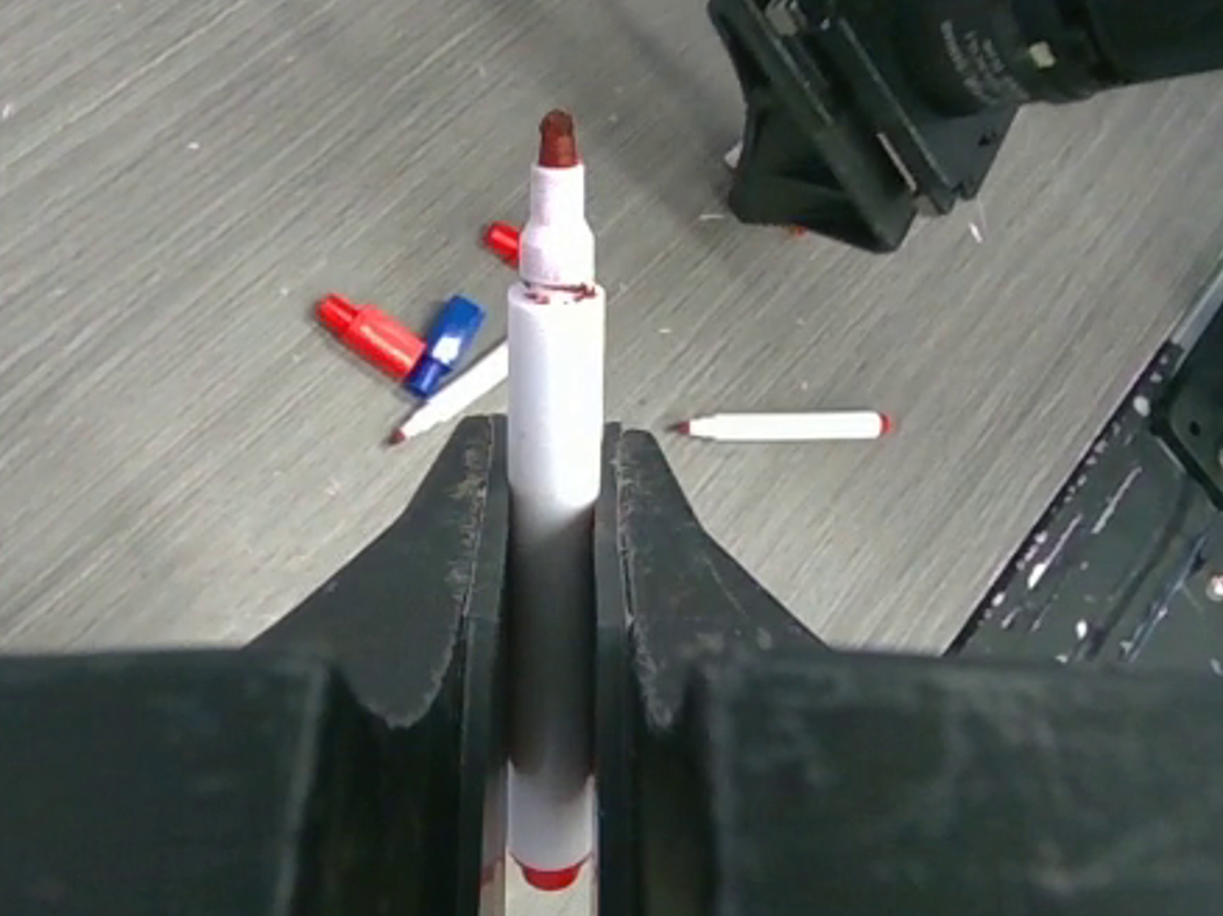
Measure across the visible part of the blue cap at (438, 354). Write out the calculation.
Physical size ≈ 3.4 cm
Opposite edges: (413, 395), (471, 303)
Size in pixels = sqrt((471 - 413)^2 + (395 - 303)^2) = 109 px
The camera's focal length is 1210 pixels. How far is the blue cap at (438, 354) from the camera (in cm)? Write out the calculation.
Depth = focal length * physical size / size in pixels = 1210 * 3.4 / 109 = 37.7 cm
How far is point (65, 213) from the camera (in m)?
0.354
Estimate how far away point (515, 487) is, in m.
0.116
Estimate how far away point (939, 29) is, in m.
0.321
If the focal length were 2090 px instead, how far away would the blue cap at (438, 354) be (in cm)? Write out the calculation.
Depth = focal length * physical size / size in pixels = 2090 * 3.4 / 109 = 65.2 cm
